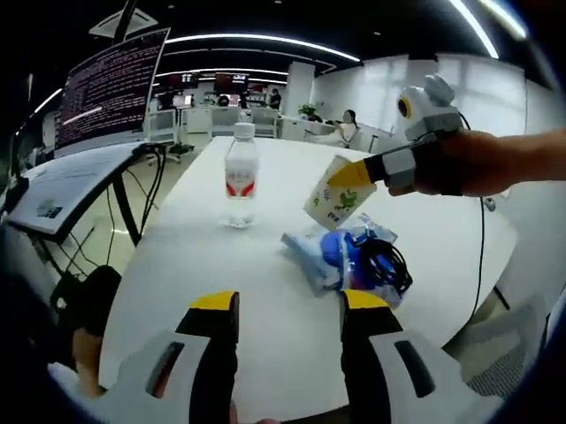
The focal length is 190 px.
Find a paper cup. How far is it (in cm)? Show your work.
Location: (331, 205)
Edge pixels: (320, 179), (354, 211)
Size in pixels = √((354 − 320)² + (211 − 179)²) = 47 px
Physical size ≈ 5.5 cm
Depth = focal length × physical size ÷ size in pixels = 190 × 5.5 ÷ 47 = 22.2 cm
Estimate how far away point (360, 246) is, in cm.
27.6
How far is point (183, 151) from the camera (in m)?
2.958
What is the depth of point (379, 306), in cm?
7.6
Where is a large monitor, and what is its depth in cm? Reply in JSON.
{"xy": [226, 83], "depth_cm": 257.0}
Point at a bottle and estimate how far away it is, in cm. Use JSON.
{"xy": [240, 163], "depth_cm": 26.8}
